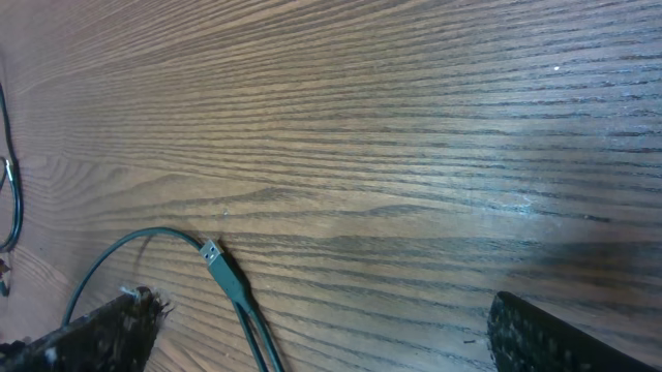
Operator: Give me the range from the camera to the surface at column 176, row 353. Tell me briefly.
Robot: That's 0.236 m.
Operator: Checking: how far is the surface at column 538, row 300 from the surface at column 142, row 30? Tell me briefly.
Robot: Around 0.311 m.
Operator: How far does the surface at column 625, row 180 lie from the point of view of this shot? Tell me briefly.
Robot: It's roughly 0.100 m from the lens.
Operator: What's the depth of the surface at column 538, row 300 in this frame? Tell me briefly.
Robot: Roughly 0.113 m from the viewpoint.
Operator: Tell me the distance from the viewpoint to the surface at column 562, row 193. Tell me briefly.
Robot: Around 0.109 m.
